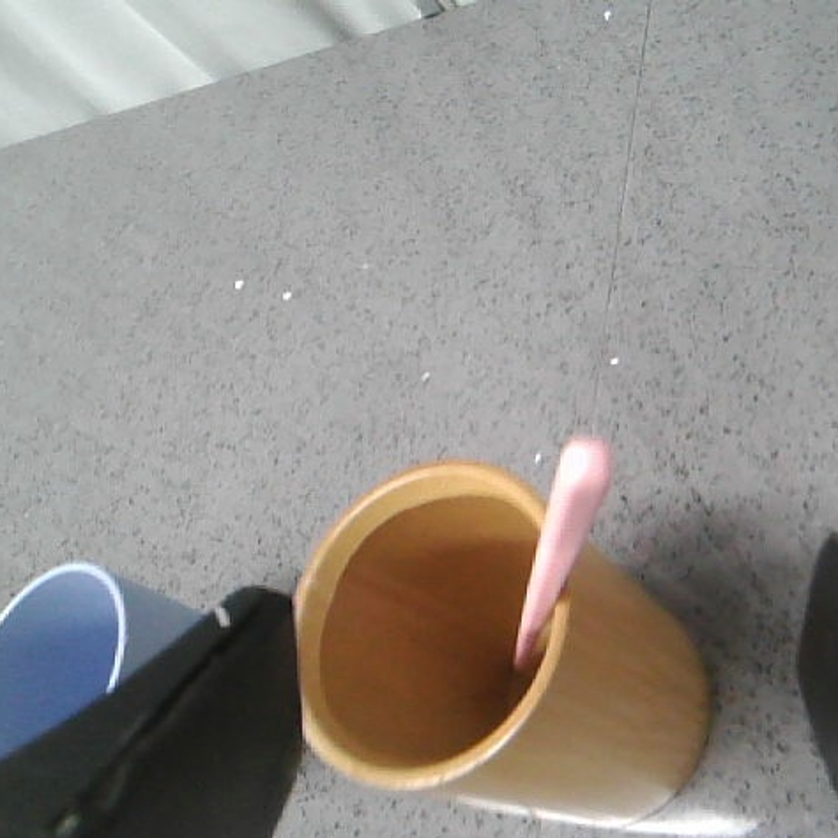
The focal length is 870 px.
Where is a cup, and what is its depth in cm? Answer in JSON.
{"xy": [412, 587], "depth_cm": 26.4}
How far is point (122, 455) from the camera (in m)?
0.514
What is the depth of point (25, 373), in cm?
59.9
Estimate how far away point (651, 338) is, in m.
0.388
